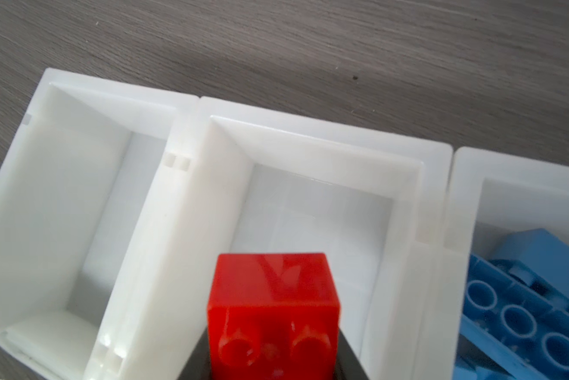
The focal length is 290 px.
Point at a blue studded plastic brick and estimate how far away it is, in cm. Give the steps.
Position in the image: (548, 347)
Opposite edges: (512, 375), (554, 307)
Size in pixels = √((554 − 512)² + (375 − 307)²) = 80 px
Actual size ≈ 3.4 cm
Depth = focal length × actual size / size in pixels = 290 × 3.4 / 80 = 12.3 cm
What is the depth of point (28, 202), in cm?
18.8
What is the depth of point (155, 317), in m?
0.137
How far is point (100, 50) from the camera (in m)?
0.298
